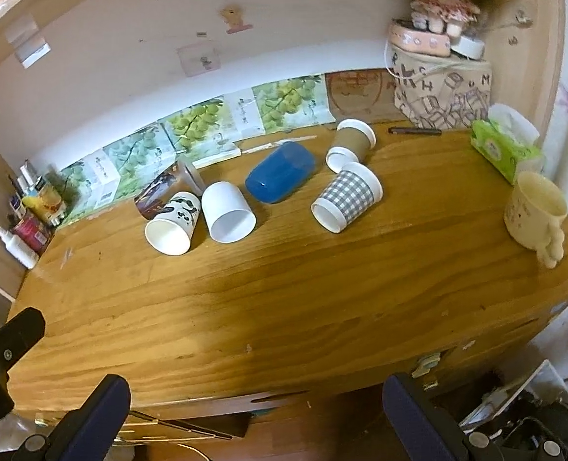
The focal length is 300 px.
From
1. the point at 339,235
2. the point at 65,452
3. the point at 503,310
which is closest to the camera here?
the point at 65,452

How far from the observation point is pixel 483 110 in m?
0.53

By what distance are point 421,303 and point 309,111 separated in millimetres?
500

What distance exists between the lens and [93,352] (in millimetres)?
359

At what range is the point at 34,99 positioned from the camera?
1.525ft

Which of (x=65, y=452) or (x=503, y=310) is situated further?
(x=503, y=310)

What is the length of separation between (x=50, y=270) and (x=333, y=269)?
581 mm

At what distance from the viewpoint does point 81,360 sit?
352 millimetres

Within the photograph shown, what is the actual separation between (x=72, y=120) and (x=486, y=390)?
4.759ft

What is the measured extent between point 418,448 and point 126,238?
0.56 m

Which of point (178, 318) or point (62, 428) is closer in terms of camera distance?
point (62, 428)

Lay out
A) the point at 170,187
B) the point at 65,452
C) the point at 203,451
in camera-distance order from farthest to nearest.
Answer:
the point at 203,451 > the point at 170,187 > the point at 65,452

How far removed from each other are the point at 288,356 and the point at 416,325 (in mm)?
152

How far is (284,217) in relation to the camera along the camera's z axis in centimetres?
46.4

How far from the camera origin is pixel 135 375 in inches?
12.82

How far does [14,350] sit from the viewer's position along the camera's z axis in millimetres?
92

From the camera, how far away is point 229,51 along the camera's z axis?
534 millimetres

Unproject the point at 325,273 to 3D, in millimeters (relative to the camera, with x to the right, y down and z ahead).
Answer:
(54, 53, 384)

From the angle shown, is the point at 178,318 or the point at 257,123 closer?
the point at 178,318

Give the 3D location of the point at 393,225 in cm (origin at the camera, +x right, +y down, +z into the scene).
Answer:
(15.7, -1.1, 41.8)

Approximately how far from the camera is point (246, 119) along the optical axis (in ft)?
2.14

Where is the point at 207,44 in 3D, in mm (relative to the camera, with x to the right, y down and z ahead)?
(-139, -381, 513)

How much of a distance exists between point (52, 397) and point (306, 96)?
753 mm
